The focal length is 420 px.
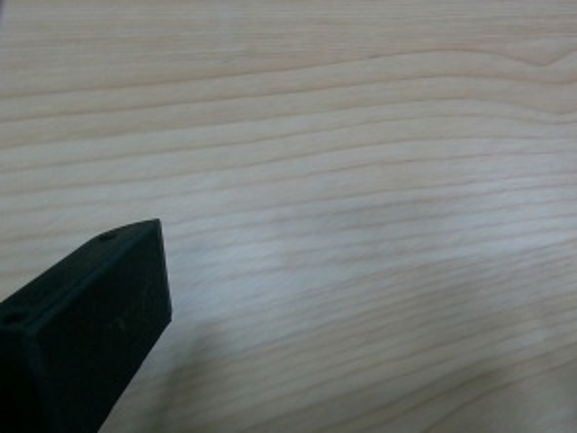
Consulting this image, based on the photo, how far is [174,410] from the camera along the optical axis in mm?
103

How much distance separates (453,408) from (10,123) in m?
0.16

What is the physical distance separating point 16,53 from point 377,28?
132 millimetres

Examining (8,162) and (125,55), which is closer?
(8,162)

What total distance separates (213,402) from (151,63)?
0.12 metres

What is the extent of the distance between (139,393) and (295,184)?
0.230 ft

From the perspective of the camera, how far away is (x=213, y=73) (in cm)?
15.6

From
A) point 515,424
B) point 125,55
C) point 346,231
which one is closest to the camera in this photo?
point 515,424

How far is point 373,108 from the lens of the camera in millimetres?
146

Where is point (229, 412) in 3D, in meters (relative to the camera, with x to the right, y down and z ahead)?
(-0.014, 0.047, 0.102)

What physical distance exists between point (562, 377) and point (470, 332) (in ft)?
0.08

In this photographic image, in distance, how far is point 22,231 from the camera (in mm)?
127

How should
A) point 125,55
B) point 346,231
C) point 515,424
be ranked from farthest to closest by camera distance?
point 125,55
point 346,231
point 515,424

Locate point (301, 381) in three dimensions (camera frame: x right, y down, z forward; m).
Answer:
(0.003, 0.041, 0.104)

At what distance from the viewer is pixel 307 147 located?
0.14 m

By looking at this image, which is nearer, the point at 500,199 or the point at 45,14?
the point at 500,199

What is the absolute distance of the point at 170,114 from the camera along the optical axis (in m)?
0.15

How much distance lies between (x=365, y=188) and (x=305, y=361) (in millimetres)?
55

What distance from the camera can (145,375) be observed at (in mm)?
107

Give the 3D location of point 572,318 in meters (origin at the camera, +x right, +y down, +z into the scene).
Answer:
(0.079, 0.028, 0.108)

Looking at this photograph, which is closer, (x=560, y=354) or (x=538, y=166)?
(x=560, y=354)

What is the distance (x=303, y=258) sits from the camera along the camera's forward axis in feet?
0.39

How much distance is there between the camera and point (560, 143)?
0.14m
